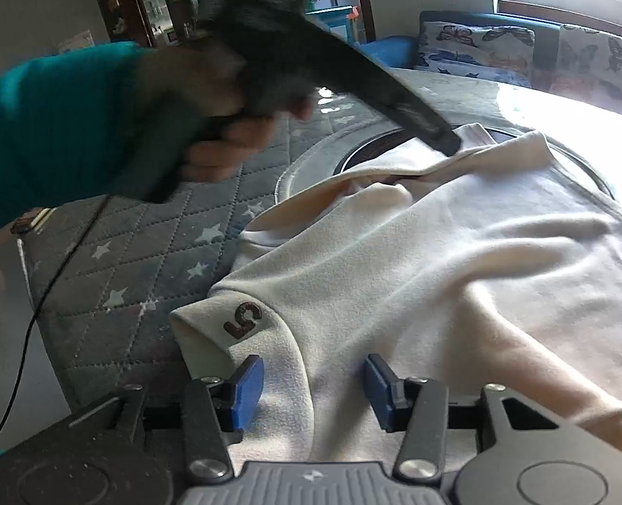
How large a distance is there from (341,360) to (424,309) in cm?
5.3

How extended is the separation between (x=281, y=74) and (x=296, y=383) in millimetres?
140

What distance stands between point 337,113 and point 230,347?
1.254ft

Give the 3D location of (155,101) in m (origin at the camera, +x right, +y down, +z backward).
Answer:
(-0.081, -0.081, -0.163)

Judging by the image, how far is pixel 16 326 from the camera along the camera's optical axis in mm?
251

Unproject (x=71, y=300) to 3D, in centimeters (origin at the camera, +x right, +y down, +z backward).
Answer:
(-21.3, 3.9, -26.3)

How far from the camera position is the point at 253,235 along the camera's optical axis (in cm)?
25.7

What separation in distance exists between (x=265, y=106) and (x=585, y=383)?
7.70 inches

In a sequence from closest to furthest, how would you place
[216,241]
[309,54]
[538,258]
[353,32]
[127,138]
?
[309,54]
[127,138]
[538,258]
[216,241]
[353,32]

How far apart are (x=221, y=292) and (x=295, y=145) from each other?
0.849 feet

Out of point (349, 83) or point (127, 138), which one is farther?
point (127, 138)

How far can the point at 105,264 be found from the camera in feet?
0.956

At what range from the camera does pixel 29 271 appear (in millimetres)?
322

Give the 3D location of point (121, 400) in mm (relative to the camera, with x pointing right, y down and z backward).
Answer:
(-48, 37, -75)

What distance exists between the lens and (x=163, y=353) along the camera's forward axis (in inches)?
7.89

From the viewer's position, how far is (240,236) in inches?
10.20

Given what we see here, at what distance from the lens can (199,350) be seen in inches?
6.44

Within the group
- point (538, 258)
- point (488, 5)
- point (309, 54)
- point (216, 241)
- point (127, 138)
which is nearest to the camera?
point (309, 54)

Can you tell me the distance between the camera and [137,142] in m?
0.172

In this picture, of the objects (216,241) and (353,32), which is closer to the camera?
(216,241)

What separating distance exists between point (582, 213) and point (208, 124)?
271 millimetres

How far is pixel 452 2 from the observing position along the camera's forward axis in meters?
1.503

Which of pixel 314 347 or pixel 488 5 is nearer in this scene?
pixel 314 347
